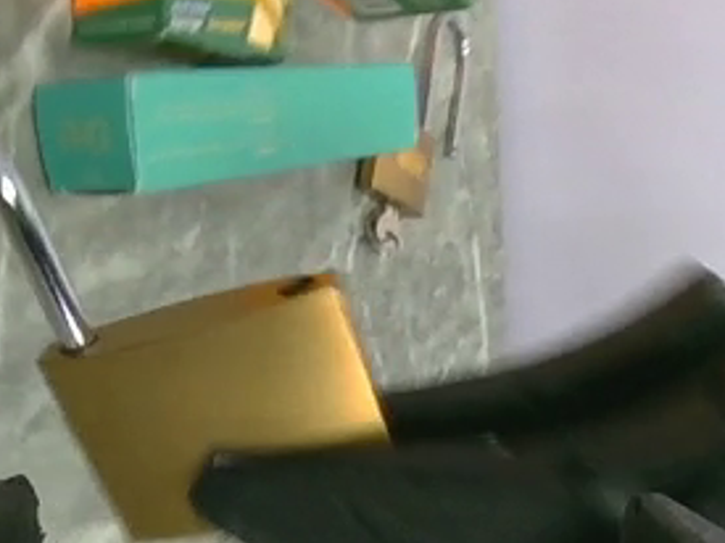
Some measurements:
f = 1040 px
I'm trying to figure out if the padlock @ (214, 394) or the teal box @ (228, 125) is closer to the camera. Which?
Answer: padlock
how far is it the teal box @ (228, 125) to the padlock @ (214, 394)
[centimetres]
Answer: 19.8
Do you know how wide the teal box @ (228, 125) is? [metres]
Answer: 0.040
